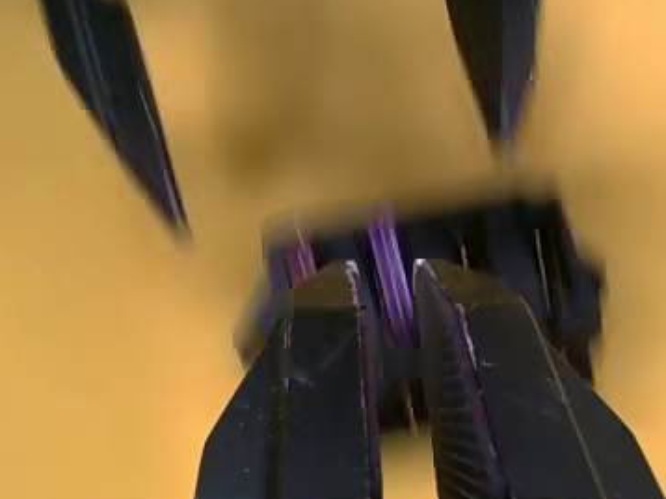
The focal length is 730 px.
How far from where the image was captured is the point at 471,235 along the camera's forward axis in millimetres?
167

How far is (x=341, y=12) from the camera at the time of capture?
0.209 m

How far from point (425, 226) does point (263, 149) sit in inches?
2.11

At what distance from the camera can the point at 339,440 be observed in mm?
64

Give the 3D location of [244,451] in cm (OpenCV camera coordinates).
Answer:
(-0.8, 1.8, 6.5)

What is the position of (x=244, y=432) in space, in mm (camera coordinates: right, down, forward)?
(-8, 17, 66)

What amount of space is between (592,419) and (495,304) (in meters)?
0.017

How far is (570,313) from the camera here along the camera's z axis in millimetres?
161

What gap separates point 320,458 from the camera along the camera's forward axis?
0.062 m

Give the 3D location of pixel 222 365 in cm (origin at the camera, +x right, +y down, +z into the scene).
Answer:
(-2.6, 2.8, 17.3)

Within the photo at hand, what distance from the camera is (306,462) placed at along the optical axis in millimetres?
62

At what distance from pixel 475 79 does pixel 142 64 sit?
0.245ft

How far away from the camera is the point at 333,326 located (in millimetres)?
76

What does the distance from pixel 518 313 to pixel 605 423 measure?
15 millimetres

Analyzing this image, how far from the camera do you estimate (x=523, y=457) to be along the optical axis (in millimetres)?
63

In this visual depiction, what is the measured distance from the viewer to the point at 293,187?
0.628 ft
